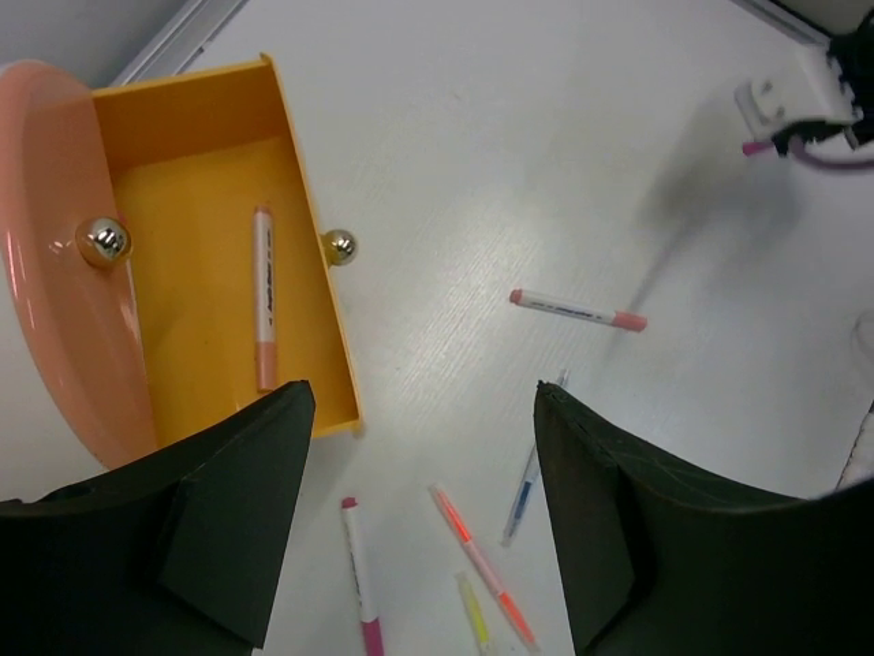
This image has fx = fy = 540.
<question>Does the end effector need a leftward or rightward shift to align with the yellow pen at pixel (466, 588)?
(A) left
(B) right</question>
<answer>B</answer>
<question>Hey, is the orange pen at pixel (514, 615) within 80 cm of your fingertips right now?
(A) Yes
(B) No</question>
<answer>A</answer>
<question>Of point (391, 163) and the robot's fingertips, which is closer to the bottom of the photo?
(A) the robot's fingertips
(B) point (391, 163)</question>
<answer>A</answer>
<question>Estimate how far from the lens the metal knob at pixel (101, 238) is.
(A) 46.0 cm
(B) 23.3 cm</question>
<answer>B</answer>
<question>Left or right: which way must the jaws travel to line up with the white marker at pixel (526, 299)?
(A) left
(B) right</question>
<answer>B</answer>
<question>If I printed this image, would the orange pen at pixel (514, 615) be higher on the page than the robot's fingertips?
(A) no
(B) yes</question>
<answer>A</answer>
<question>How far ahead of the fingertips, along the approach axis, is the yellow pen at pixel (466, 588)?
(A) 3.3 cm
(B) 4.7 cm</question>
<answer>A</answer>
